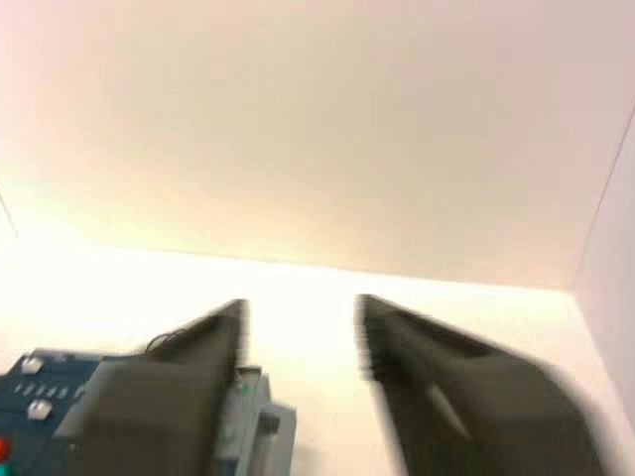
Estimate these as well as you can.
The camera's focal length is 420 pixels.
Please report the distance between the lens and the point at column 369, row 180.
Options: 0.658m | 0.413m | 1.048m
0.658m
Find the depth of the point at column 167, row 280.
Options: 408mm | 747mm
747mm
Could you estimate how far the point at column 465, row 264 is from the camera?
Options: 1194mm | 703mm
703mm
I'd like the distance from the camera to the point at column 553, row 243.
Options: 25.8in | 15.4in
25.8in
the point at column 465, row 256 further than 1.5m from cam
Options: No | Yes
No
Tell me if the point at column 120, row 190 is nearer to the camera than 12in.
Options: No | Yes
No
